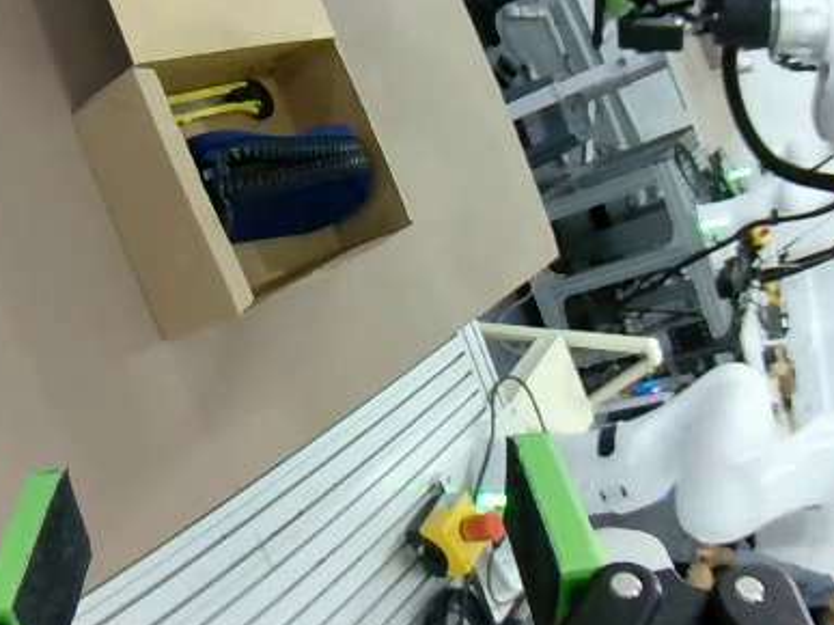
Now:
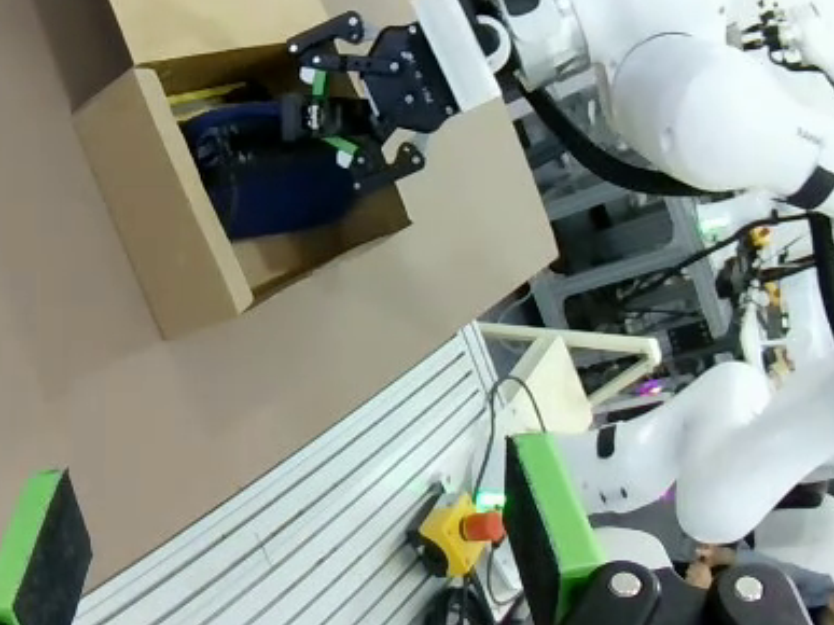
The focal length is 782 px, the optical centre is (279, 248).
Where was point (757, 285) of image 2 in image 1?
[757, 285]
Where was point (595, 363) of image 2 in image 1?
[596, 363]
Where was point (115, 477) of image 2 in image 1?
[114, 478]
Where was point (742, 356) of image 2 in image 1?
[742, 356]
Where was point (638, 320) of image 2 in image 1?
[639, 320]
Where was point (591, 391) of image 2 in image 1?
[591, 391]
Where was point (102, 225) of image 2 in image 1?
[101, 225]
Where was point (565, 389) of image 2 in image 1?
[566, 389]
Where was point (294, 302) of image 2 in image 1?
[294, 303]
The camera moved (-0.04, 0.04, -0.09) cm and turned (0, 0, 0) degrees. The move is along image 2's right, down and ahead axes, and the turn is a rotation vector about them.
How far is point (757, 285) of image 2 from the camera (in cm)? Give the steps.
Match in image 1: (757, 285)
Lens distortion: too large to triangulate
Depth ≈ 249.0 cm
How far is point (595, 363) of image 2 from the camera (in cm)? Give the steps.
Match in image 1: (596, 363)
Lens distortion: too large to triangulate
Depth ≈ 159.5 cm
